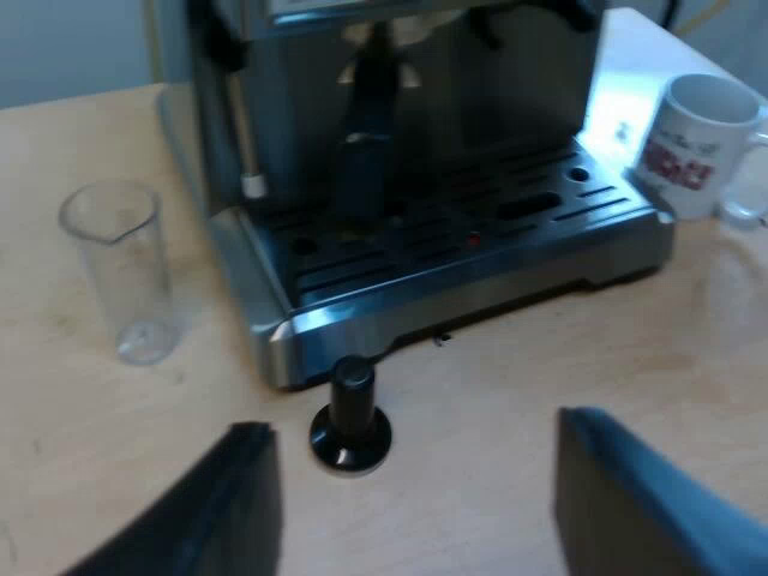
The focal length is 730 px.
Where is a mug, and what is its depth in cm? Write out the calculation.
Position in the image: (695, 144)
Edges: (697, 218), (705, 74)
Apparent size = sqrt((705 - 697)^2 + (218 - 74)^2) = 144 px
Actual size: about 11.7 cm
Distance = focal length * actual size / apparent size = 730 * 11.7 / 144 = 59.3 cm
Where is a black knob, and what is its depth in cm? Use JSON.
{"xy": [351, 415], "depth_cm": 40.2}
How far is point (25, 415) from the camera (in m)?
0.442
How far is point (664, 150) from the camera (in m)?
0.583
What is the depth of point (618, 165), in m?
0.571
